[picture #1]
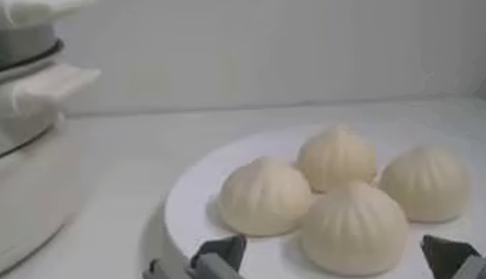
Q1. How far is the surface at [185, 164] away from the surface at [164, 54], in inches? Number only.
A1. 9

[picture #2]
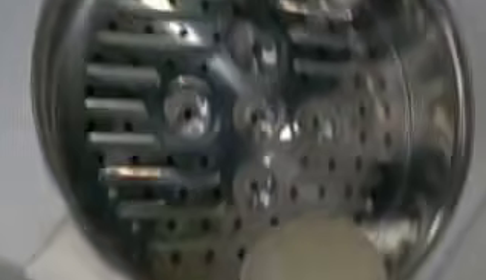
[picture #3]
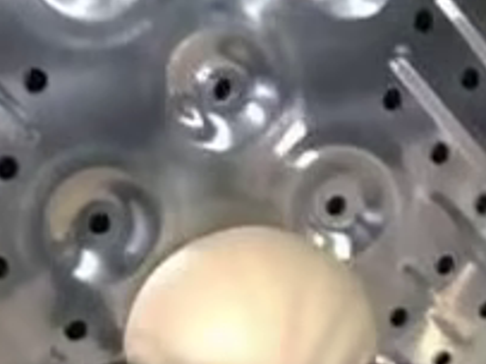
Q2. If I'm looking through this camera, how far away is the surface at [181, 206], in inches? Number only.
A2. 9

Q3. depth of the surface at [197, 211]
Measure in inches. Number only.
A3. 9

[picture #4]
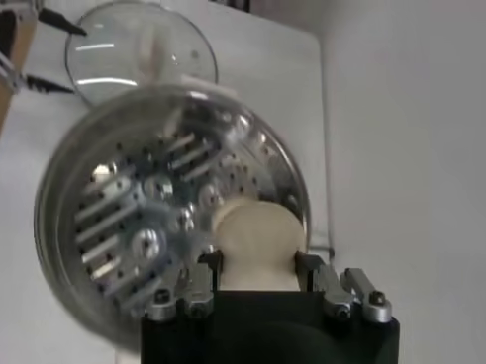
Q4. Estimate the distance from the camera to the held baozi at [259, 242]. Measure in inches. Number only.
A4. 9

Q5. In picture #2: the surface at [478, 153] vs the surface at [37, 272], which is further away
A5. surface at [478, 153]

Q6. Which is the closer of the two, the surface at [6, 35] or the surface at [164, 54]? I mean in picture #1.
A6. surface at [6, 35]

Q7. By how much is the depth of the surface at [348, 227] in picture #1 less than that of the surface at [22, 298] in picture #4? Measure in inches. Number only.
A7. 6

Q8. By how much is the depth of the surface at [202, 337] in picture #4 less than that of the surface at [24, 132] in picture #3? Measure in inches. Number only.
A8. 4

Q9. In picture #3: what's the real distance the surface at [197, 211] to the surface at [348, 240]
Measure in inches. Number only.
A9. 2

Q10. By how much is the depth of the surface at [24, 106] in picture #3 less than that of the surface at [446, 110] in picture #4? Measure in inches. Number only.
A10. 9

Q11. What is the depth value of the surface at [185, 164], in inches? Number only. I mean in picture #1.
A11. 21

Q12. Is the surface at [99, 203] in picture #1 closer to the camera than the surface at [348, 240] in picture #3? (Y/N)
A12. N

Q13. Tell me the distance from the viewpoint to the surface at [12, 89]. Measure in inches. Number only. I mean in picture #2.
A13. 18

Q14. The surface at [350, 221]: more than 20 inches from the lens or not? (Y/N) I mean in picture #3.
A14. N

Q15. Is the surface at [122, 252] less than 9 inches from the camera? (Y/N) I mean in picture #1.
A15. N

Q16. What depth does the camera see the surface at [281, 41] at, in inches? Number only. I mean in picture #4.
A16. 30

